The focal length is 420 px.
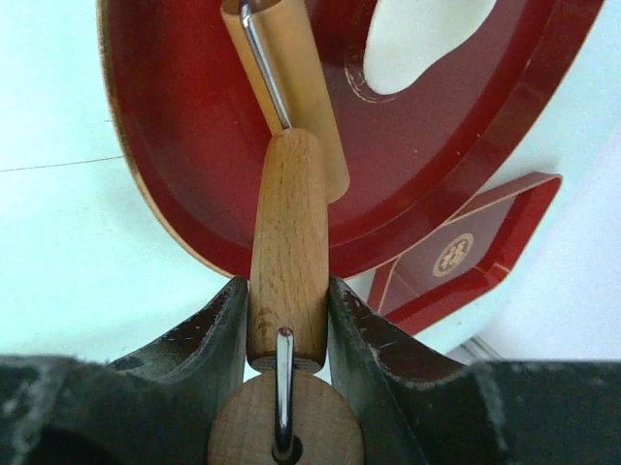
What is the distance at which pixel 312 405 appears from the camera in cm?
8.7

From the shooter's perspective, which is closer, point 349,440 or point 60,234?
point 349,440

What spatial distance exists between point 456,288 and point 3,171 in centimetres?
46.2

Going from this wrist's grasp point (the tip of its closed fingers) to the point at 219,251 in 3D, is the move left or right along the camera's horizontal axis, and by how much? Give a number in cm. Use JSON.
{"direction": "left", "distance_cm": 3.9}

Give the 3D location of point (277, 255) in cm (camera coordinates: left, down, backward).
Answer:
(1.0, 0.7, -12.7)

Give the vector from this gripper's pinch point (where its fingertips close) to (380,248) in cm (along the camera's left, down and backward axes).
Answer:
(-5.9, -0.6, -15.5)

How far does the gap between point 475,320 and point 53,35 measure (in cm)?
64.1

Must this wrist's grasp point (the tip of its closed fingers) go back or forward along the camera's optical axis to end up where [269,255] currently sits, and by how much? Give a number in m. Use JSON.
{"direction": "back", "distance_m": 0.021}

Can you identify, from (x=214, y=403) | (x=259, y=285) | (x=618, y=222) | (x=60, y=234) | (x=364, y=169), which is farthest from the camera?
(x=618, y=222)

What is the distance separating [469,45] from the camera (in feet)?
0.849

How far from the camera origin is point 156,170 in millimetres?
180

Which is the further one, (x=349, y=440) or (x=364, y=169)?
(x=364, y=169)

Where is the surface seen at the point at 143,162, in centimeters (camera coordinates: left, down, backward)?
(6.6, -2.7, -15.9)

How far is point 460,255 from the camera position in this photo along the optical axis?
0.447 meters

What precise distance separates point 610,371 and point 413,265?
0.370 metres

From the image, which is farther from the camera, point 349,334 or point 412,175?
point 412,175

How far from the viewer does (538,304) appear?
0.632 metres

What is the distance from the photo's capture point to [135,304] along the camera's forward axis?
227 mm

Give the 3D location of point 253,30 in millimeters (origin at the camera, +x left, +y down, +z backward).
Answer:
(20, -70, -143)

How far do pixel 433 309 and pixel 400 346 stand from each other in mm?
413

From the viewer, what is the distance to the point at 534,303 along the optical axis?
0.637 metres

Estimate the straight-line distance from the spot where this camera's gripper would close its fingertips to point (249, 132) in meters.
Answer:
0.087

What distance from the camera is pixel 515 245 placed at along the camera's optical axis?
0.503m

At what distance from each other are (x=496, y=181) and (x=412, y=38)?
9.27 inches

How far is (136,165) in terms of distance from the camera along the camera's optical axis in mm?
150

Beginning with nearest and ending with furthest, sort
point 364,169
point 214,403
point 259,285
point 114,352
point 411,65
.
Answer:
1. point 214,403
2. point 259,285
3. point 411,65
4. point 114,352
5. point 364,169

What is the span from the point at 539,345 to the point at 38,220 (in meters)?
0.689
